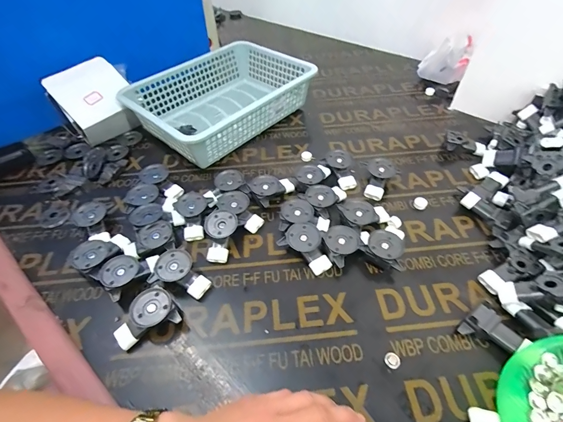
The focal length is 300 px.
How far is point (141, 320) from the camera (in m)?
0.31
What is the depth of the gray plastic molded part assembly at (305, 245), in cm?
38.9
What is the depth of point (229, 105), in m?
0.54
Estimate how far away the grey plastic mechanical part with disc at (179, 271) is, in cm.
36.8
